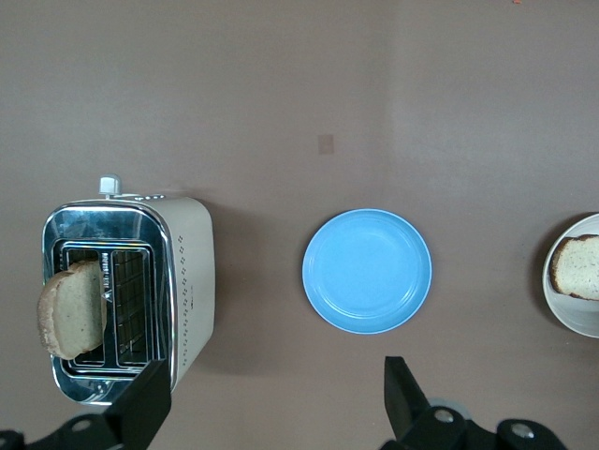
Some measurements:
offset from gripper axis to the toaster (centimeters; use signs: + is right and down): [-15.9, -2.5]
required lateral move for the blue plate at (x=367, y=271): right
the slice at (x=71, y=307) lateral side relative to the gripper: left
TCP to the slice at (x=71, y=307) along tool axis (centimeters): 22.7
